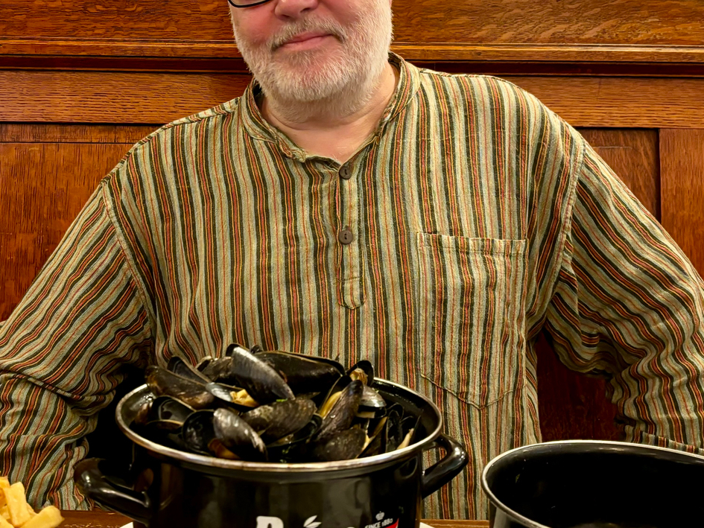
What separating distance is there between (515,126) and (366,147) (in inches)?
10.2

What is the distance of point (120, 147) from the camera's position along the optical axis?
1.86m

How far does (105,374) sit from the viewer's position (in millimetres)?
1575

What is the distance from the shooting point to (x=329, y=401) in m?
0.73

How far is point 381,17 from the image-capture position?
5.14 feet

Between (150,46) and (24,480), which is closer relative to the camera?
(24,480)

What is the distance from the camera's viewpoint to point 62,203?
1.85 metres

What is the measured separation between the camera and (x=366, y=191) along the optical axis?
1.47 m

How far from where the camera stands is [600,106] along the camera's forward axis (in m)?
1.96

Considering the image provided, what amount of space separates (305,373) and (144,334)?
2.84 ft

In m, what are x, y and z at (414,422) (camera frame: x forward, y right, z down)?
(0.76, 0.05, 0.12)

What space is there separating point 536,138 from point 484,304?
29 cm

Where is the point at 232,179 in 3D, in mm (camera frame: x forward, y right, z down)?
(1511, -196, -139)

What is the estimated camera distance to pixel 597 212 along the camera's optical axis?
1.54 meters

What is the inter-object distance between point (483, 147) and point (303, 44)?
341 mm

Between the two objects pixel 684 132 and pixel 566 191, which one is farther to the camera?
pixel 684 132

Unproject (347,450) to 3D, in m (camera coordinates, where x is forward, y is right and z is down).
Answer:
(0.67, 0.00, 0.13)

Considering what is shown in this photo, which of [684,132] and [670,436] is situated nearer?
[670,436]

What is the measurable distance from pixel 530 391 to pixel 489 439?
14 cm

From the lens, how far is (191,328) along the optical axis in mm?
1498

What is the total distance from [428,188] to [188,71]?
0.65m
